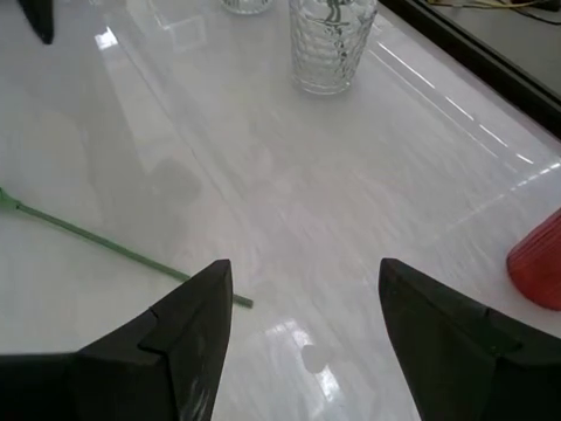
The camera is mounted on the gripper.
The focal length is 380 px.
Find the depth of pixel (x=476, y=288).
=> approximately 26.0 centimetres
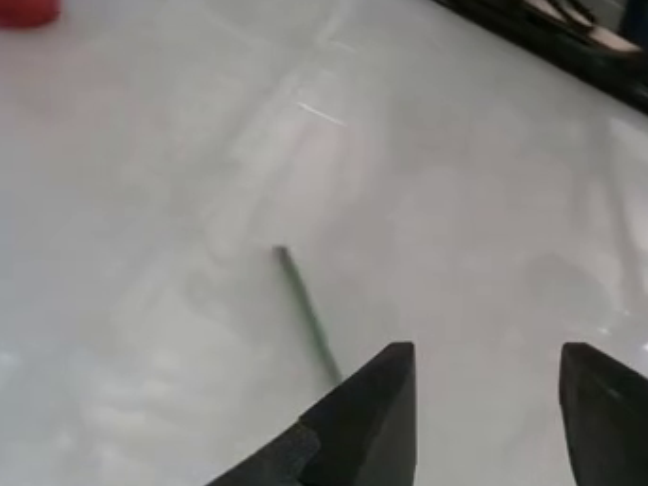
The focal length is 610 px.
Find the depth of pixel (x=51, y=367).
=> approximately 22.2 centimetres
